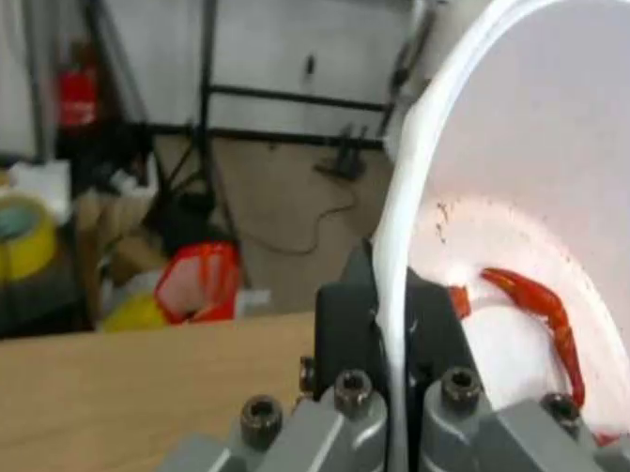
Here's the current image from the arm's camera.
**How far off is the surface at (512,323) from whoever took this picture, in inches? Leave out the unit.**
8.2

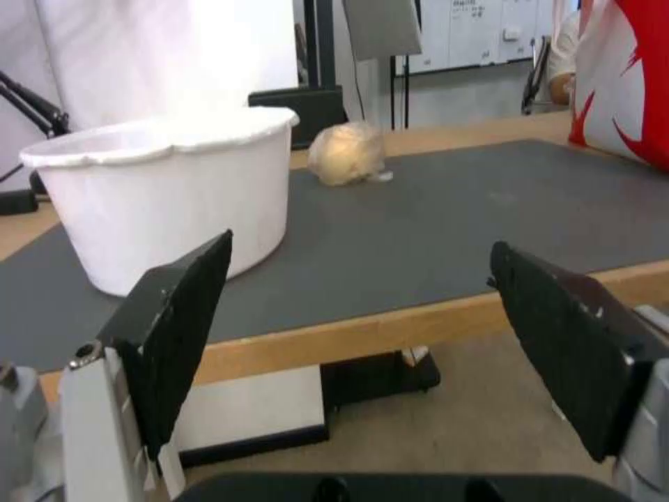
**How far off is the surface at (50,325) from whoever took this picture, in inches? Leave out the unit.**
10.5

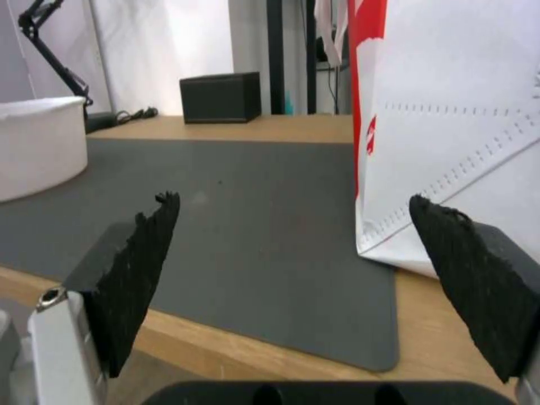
**How far off is the surface at (518,192) from whoever took this picture, in inches? Leave out the unit.**
6.5

